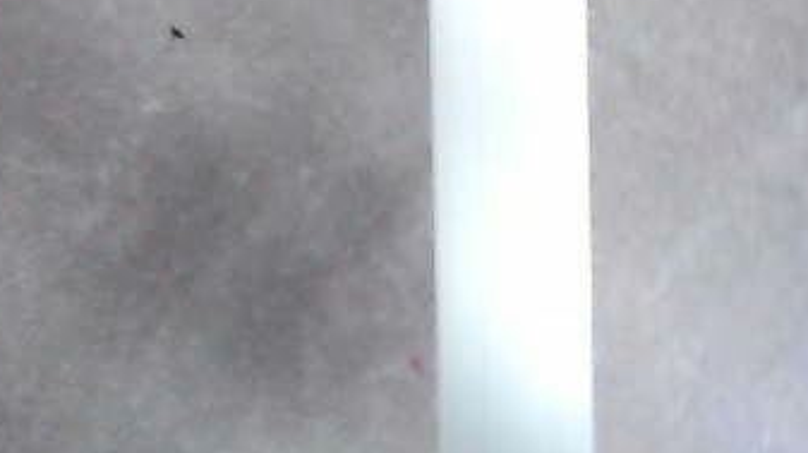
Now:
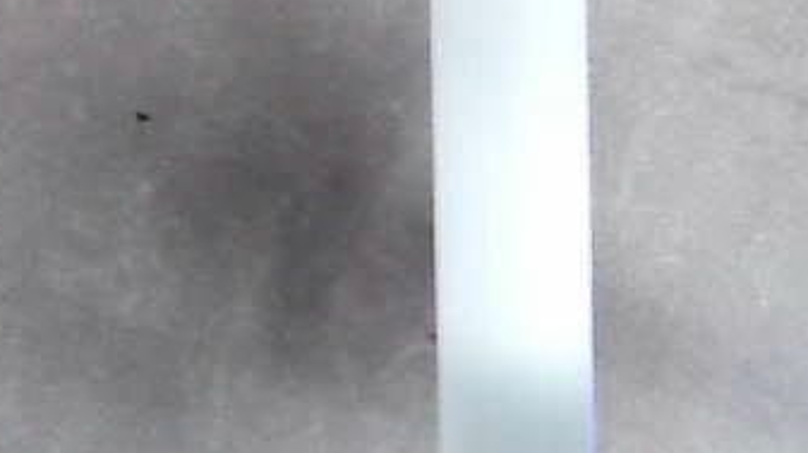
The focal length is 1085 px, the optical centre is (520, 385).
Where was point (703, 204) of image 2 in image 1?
[734, 322]
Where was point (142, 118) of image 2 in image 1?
[174, 34]
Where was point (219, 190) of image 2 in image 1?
[234, 136]
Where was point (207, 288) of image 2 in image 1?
[184, 233]
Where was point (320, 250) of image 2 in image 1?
[323, 234]
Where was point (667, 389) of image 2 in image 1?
out of view
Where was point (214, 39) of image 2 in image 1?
out of view
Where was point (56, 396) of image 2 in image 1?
out of view
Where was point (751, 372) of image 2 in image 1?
out of view
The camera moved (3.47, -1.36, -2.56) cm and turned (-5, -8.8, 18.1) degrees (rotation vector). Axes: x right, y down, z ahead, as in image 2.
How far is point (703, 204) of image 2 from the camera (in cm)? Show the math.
In image 1: (734, 322)
Lens distortion: small
With the camera's turn undone = (734, 322) rotated by (5, 8.8, -18.1) degrees = (867, 129)
Parallax in x = 867 - 703 = 164 px
Pixels from centre = 867 - 520 = 347 px
Depth = (focal length × move right - pixels from centre × move ahead) / parallax = (1085 × 3.47 - 347 × (-2.56)) / 164 = (3764.95 - (-888.32)) / 164 = 4653.27 / 164 = 28.4 cm
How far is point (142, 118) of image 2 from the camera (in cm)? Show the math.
In image 1: (174, 34)
Lens distortion: small
With the camera's turn undone = (174, 34) rotated by (5, 8.8, -18.1) degrees = (237, 44)
Parallax in x = 237 - 142 = 95 px
Pixels from centre = 237 - 520 = -283 px
Depth = (focal length × move right - pixels from centre × move ahead) / parallax = (1085 × 3.47 - (-283) × (-2.56)) / 95 = (3764.95 - 724.48) / 95 = 3040.47 / 95 = 32.0 cm
